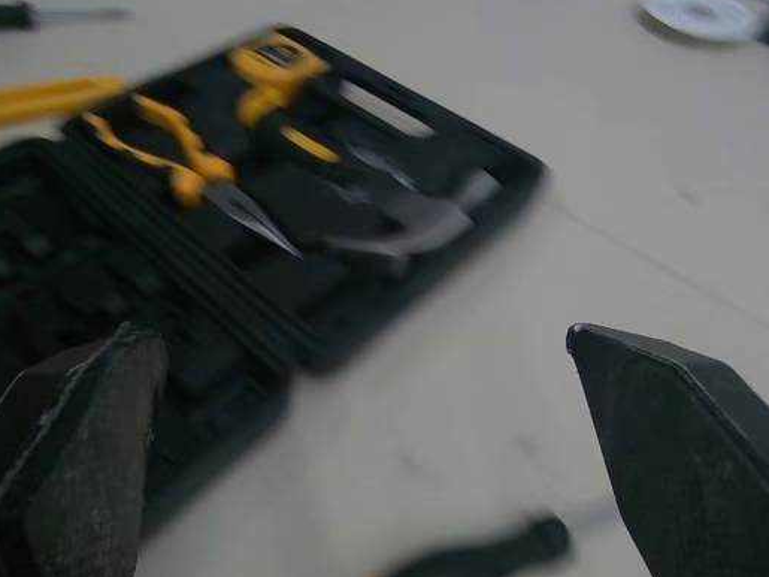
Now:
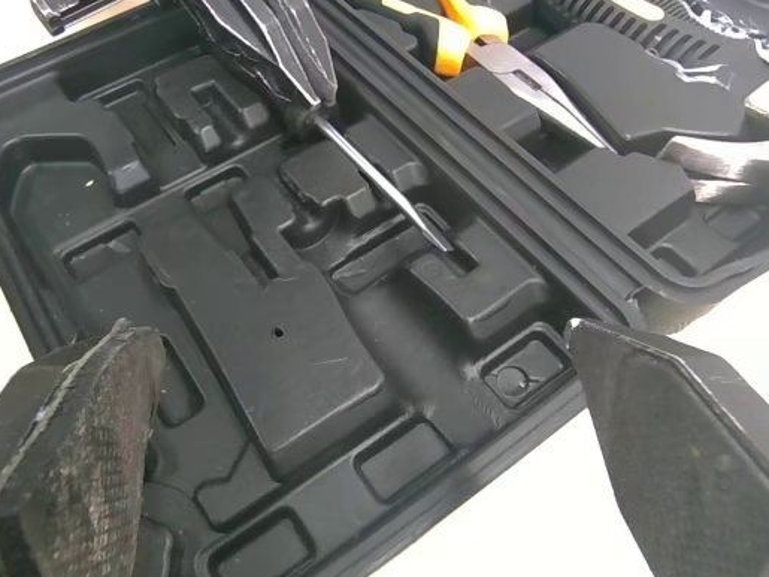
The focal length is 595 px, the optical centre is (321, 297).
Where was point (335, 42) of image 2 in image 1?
[97, 189]
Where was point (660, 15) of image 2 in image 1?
[332, 156]
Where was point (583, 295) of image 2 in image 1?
[263, 355]
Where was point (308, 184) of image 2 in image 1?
[76, 296]
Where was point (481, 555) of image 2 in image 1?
[198, 542]
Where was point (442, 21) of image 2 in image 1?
[178, 169]
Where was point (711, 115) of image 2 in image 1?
[360, 223]
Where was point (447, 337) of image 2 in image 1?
[176, 395]
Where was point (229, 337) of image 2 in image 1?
hidden
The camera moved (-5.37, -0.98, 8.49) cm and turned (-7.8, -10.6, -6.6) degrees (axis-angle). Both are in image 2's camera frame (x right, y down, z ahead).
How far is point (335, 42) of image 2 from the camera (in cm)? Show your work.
Match in image 1: (97, 189)
Lens distortion: small
With the camera's turn undone = (97, 189) rotated by (7.8, 10.6, 6.6) degrees = (228, 91)
Shift in x = 228 - 335 = -107 px
Pixels from centre = 228 - 321 = -93 px
Depth = (focal length * move right - pixels from centre * move ahead) / shift = (595 * (-5.37) - (-93) * 8.49) / (-107) = (-3195.15 - (-789.57)) / (-107) = -2405.58 / (-107) = 22.5 cm
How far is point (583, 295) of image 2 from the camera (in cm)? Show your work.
Match in image 1: (263, 355)
Lens distortion: small
With the camera's turn undone = (263, 355) rotated by (7.8, 10.6, 6.6) degrees = (372, 273)
Shift in x = 372 - 583 = -211 px
Pixels from centre = 372 - 321 = 51 px
Depth = (focal length * move right - pixels from centre * move ahead) / shift = (595 * (-5.37) - 51 * 8.49) / (-211) = (-3195.15 - 432.99) / (-211) = -3628.14 / (-211) = 17.2 cm
